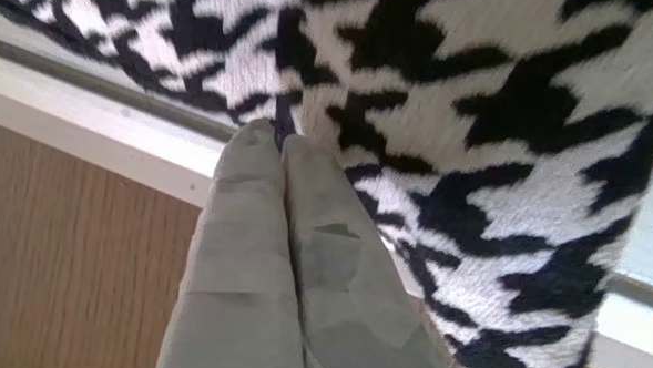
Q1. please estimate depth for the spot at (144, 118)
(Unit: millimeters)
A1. ~294 mm.

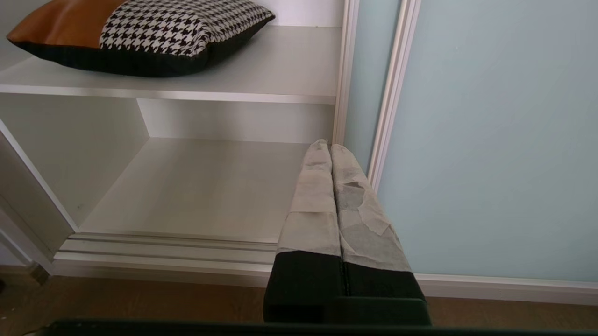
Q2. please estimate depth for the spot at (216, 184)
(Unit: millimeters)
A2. ~971 mm.

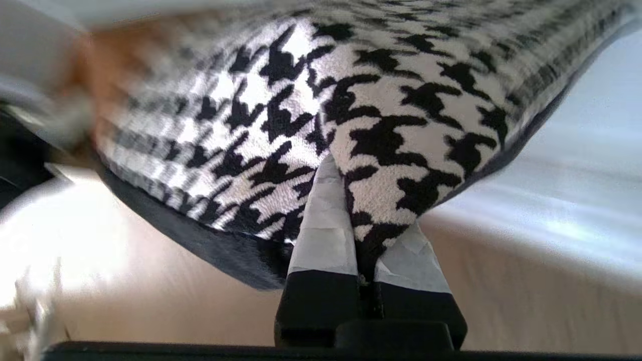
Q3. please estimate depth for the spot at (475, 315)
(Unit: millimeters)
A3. ~377 mm.

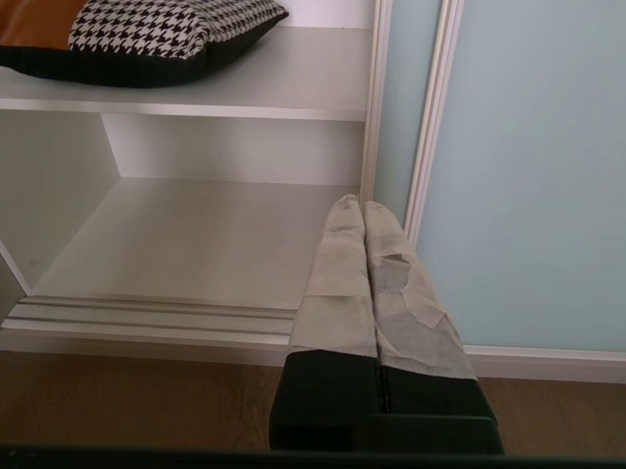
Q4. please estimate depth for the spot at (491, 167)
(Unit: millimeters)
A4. ~545 mm.

